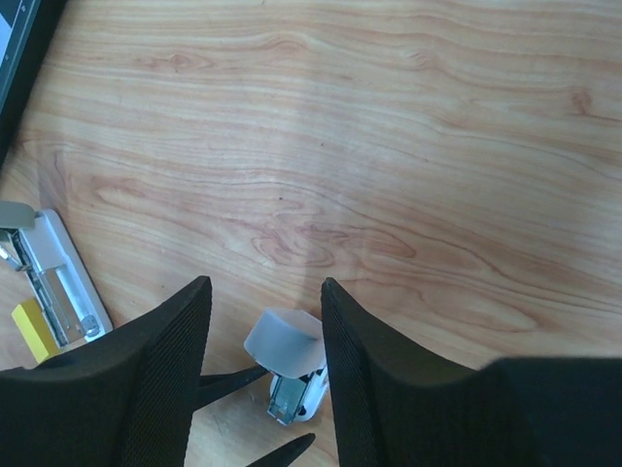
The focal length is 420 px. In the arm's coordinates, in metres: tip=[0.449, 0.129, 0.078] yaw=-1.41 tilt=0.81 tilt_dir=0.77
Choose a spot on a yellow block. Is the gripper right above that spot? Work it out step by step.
Yellow block: at (26, 315)
Spot straight below the gripper: (330, 250)
Gap right in the picture ≈ -0.267 m
Gap up in the picture ≈ -0.093 m
Picture right, in the arm's axes = (cos(yaw), sin(yaw)) = (cos(-1.41), sin(-1.41)) = (0.160, -0.987)
Picture up, in the arm's axes = (-sin(yaw), cos(yaw)) = (0.987, 0.160)
Move = gap right × picture right + gap up × picture up = -0.267 × (0.160, -0.987) + (-0.093) × (0.987, 0.160) = (-0.135, 0.249) m
New position = tip + move = (0.449, 0.129) + (-0.135, 0.249) = (0.314, 0.378) m
Length of the move = √((-0.135)² + 0.249²) = 0.283 m
Lined up (within 0.02 m)? 0.283 ≥ 0.02, so no
